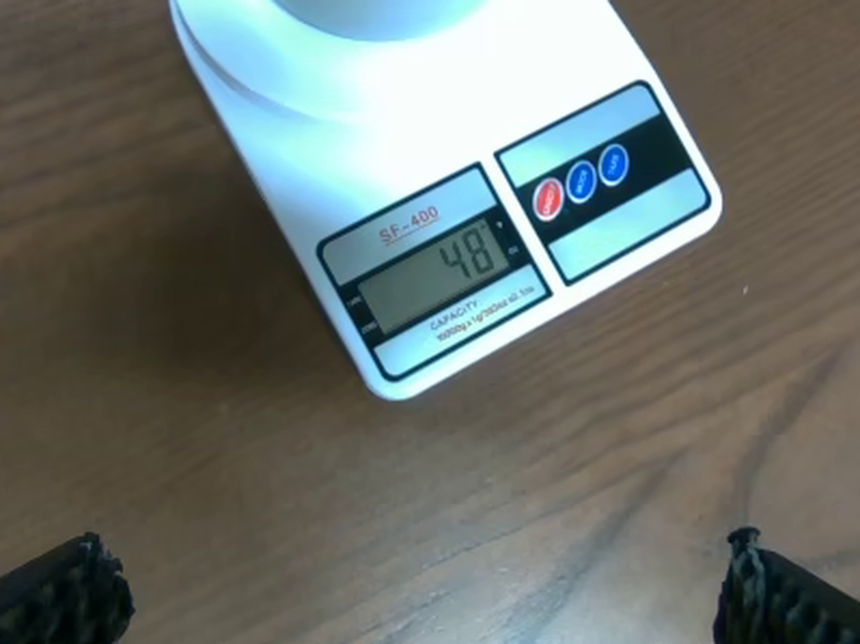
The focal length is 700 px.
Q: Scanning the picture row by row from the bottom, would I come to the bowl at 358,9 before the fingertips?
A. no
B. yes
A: A.
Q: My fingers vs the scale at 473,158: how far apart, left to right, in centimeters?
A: right 1.7cm
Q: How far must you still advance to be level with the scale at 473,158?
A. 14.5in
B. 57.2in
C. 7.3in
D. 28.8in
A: C.
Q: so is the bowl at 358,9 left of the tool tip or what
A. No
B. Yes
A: B.
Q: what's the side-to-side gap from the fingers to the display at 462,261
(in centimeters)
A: right 1.3cm
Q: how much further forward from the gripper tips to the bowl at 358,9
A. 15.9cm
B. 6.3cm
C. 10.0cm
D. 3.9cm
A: A.
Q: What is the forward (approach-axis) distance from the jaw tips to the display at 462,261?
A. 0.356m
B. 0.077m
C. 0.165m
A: C.
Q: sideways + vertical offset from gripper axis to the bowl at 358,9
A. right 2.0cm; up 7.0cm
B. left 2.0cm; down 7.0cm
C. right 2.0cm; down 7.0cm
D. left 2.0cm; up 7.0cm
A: D.
